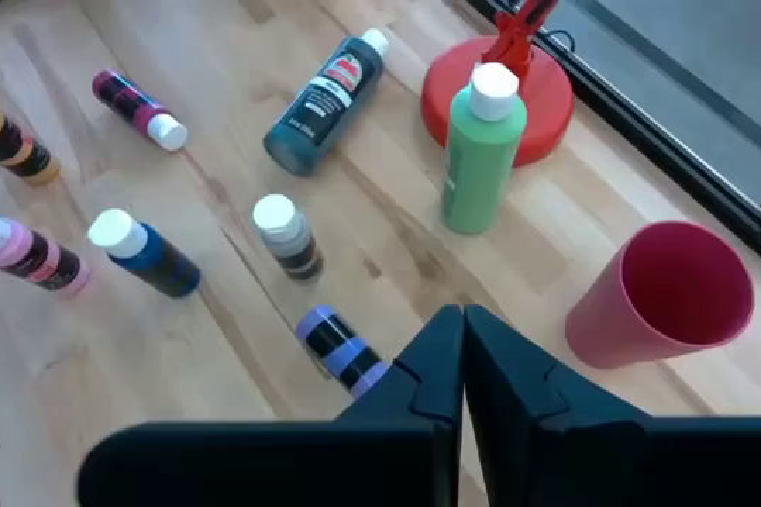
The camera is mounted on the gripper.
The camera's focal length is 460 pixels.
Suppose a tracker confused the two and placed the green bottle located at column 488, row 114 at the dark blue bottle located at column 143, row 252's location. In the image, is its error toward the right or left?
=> Left.
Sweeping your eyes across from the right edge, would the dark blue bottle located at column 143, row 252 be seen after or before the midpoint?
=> After.
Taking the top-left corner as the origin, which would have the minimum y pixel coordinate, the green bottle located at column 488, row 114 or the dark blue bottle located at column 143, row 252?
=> The green bottle.
